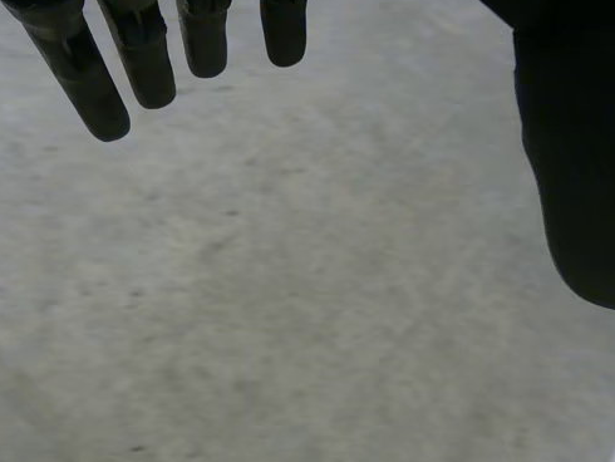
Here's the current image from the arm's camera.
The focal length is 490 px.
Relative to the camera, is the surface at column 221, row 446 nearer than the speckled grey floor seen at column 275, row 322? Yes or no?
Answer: yes
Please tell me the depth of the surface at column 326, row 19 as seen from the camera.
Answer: 107.6 centimetres
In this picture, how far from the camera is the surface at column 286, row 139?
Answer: 83.1 centimetres
